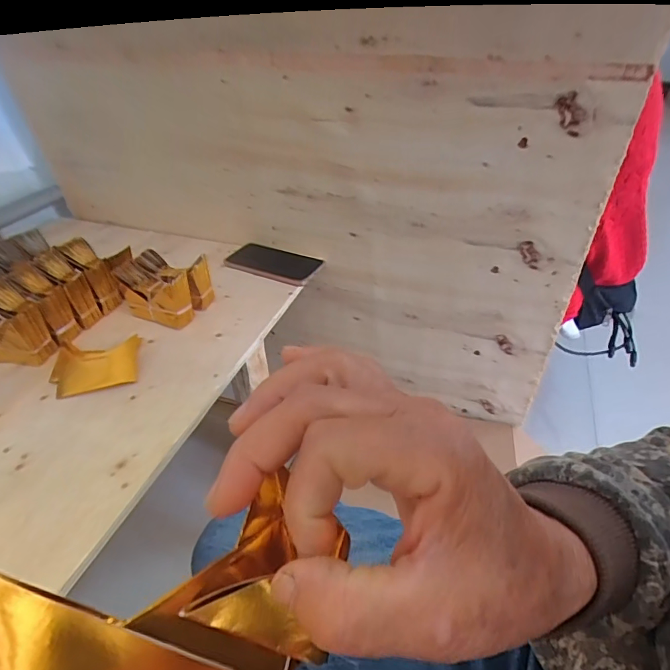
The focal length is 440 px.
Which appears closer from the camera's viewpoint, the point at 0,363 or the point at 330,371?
the point at 330,371

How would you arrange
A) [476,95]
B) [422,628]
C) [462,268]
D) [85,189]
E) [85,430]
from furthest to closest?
[85,189] → [462,268] → [476,95] → [85,430] → [422,628]

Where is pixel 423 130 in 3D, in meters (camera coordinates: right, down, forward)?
(0.117, -0.271, 0.587)

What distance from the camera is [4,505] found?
1.372ft

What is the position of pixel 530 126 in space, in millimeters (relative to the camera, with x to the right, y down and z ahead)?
(238, -253, 538)

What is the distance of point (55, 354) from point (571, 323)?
891 millimetres

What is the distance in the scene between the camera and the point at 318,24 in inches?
18.43

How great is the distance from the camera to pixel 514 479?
244mm

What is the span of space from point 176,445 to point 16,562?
160 millimetres

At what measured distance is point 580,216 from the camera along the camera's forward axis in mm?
572

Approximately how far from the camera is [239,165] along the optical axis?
2.311 ft

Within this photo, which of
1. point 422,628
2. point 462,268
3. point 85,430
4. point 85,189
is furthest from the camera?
point 85,189

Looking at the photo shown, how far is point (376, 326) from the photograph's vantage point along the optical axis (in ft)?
2.78

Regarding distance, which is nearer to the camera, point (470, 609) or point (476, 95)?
point (470, 609)

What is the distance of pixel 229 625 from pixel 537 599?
0.09m

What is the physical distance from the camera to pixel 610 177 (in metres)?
0.54

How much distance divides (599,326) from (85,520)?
935 mm

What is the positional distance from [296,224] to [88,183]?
1.404 ft

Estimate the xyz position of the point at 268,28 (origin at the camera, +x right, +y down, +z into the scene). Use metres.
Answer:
(-0.078, -0.361, 0.522)

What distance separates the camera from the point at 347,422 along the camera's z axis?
137 mm

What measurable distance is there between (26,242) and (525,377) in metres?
0.88

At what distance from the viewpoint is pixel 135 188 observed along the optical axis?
80.8 cm

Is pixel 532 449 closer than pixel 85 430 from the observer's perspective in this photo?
No
